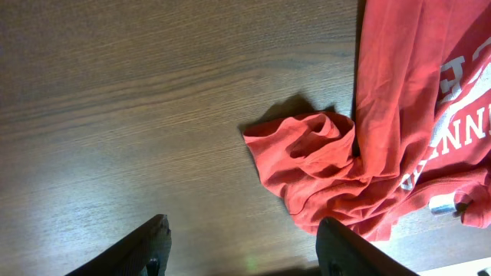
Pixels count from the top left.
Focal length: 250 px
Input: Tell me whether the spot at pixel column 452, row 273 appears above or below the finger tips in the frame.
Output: below
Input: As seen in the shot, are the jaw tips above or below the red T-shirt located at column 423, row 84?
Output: below
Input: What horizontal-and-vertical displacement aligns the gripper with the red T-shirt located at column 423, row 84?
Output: 19.5 centimeters to the right, 1.2 centimeters up
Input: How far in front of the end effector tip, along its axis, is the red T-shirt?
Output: 19.8 centimeters
